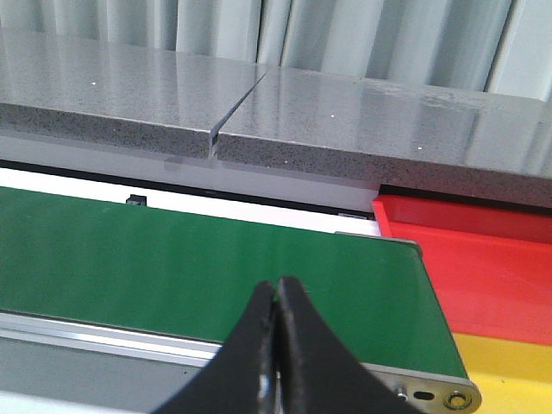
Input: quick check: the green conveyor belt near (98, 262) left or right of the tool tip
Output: left
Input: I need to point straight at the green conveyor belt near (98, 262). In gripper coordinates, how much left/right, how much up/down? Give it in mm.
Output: left 130 millimeters; down 82 millimeters
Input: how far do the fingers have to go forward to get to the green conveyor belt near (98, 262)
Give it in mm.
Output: 173 millimeters
